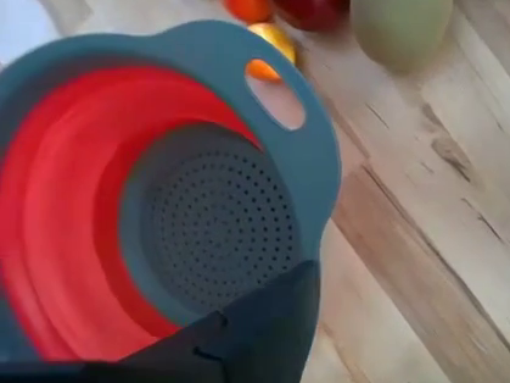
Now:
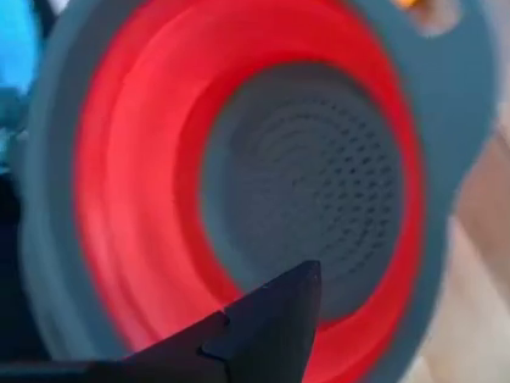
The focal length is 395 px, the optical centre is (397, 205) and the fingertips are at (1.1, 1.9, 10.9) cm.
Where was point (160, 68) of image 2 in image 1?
[65, 146]
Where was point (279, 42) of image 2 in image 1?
[176, 112]
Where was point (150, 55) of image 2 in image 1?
[52, 139]
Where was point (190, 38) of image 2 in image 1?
[89, 120]
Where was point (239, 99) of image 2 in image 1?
[148, 158]
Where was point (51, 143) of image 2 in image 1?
out of view
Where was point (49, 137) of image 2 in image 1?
out of view
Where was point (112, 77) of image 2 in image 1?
[19, 162]
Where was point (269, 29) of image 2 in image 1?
[165, 105]
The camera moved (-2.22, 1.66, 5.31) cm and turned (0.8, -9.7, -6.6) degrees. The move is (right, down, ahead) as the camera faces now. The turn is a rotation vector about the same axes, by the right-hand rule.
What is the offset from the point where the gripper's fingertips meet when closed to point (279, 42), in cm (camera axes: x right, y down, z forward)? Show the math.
Same point in image 1: (176, 112)
Lens distortion: small
Without the rotation = (176, 112) rotated by (-0.8, 9.7, 6.6) degrees = (268, 105)
Shift in y = 105 - 42 = 63 px
Pixels from centre = 105 - 205 = -100 px
Depth = (focal length * move down - pixels from centre * move ahead) / shift = (395 * 1.66 - (-100) * 5.31) / 63 = (655.7 - (-531)) / 63 = 1186.7 / 63 = 18.8 cm
Right of the camera = (x - centre x) * depth / focal length = (279 - 397) * 18.8 / 395 = -5.6 cm
Down from the camera = (y - centre y) * depth / focal length = (42 - 205) * 18.8 / 395 = -7.8 cm
From the fingertips = (right, down, depth) - fingertips = (-5.6, -7.8, 18.8) - (1.1, 1.9, 10.9) = (-6.7, -9.7, 7.9) cm
Between the fingers? no
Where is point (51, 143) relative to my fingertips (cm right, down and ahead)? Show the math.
Same point in image 1: out of view, so can't triangulate
Depth by eye ~ 18.3 cm
Right of the camera ~ -16.2 cm
Down from the camera ~ -2.9 cm
From the fingertips = (right, down, depth) - fingertips = (-16.2, -2.9, 18.3) - (1.1, 1.9, 10.9) = (-17.3, -4.8, 7.4) cm
Between the fingers? no
